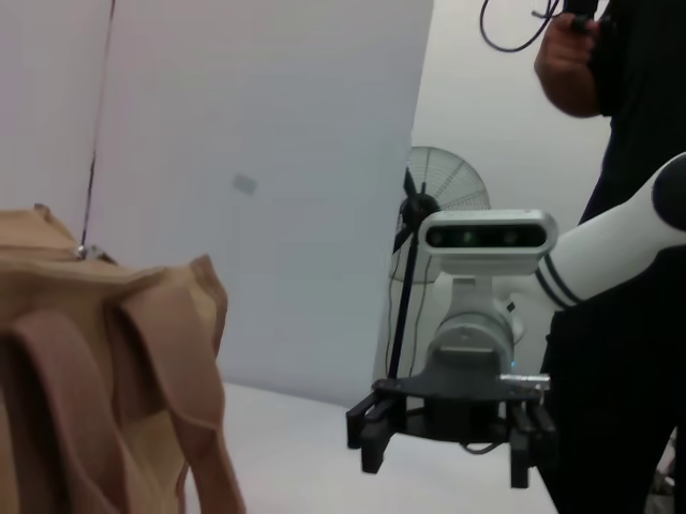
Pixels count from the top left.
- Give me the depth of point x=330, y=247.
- 871 mm.
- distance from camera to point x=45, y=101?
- 737 mm.
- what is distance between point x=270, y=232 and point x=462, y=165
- 2533 mm.
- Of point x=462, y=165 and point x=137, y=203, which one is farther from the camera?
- Point x=462, y=165.
